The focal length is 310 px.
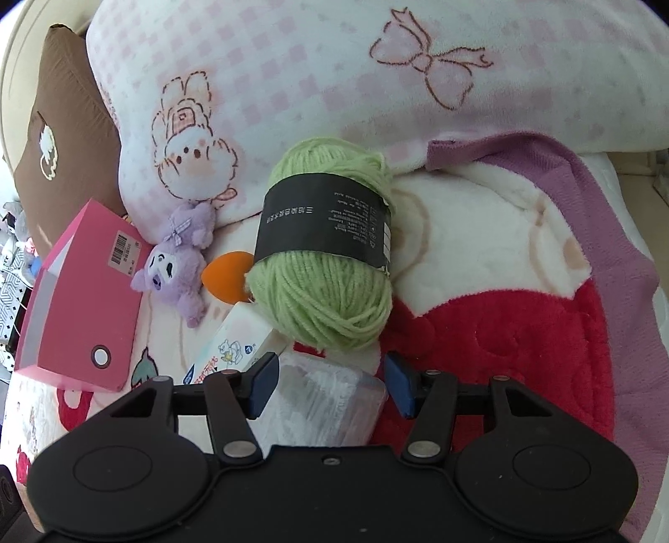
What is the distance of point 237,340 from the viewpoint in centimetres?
18.4

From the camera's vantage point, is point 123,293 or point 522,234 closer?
point 522,234

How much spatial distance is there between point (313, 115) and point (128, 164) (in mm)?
226

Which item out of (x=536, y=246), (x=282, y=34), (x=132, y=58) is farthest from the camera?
(x=132, y=58)

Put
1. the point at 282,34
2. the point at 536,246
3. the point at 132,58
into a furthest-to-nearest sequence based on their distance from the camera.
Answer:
the point at 132,58, the point at 282,34, the point at 536,246

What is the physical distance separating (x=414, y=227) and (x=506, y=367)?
9.4 centimetres

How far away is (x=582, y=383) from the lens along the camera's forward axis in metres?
0.09

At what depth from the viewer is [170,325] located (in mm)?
253

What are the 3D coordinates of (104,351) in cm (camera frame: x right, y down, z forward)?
(-22.5, 6.1, 24.6)

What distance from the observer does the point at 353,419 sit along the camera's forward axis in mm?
117

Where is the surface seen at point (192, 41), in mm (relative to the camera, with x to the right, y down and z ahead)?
(-114, -206, 176)

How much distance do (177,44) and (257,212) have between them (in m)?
0.18

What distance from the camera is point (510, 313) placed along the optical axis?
12.4 cm

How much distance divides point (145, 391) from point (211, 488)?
4.8 cm

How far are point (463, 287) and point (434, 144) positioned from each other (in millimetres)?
85

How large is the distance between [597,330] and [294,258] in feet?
0.45

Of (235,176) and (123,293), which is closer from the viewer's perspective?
(235,176)

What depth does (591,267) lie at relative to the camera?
10.6cm

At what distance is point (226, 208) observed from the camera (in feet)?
0.85

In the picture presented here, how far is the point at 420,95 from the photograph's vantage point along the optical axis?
0.15 metres

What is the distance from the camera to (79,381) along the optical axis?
22.0cm

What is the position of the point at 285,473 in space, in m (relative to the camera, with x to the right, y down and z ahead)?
(-0.009, 0.034, 0.051)
